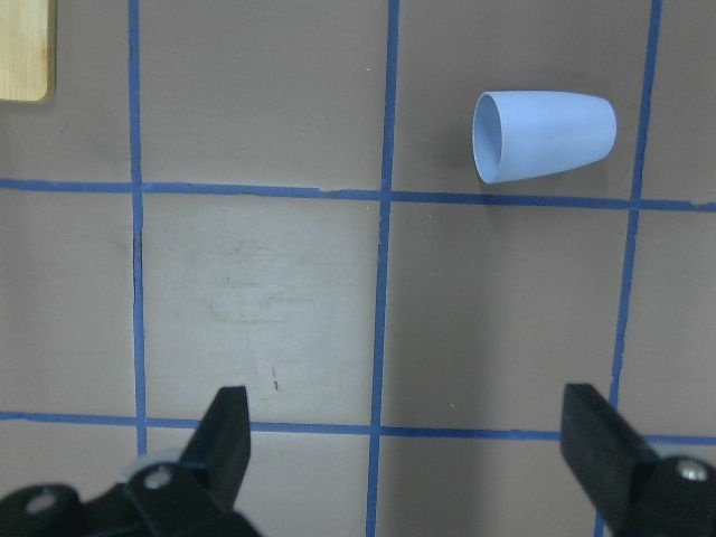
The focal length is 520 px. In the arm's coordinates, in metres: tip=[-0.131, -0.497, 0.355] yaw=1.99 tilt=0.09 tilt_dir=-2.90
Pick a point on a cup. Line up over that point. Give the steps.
Cup: pixel (528, 133)
Where the gripper would land: (381, 265)
Error right in the picture ≈ 0.116 m
Error up in the picture ≈ 0.113 m
Picture right, in the arm's axes = (cos(yaw), sin(yaw)) = (cos(1.99), sin(1.99)) = (-0.407, 0.913)
Picture up, in the arm's axes = (-sin(yaw), cos(yaw)) = (-0.913, -0.407)
Move = error right × picture right + error up × picture up = 0.116 × (-0.407, 0.913) + 0.113 × (-0.913, -0.407) = (-0.150, 0.060) m
Goal = tip + move = (-0.131, -0.497) + (-0.150, 0.060) = (-0.281, -0.437) m
Distance to move = √((-0.150)² + 0.060²) = 0.162 m
Already lined up (within 0.02 m)? 0.162 ≥ 0.02, so no
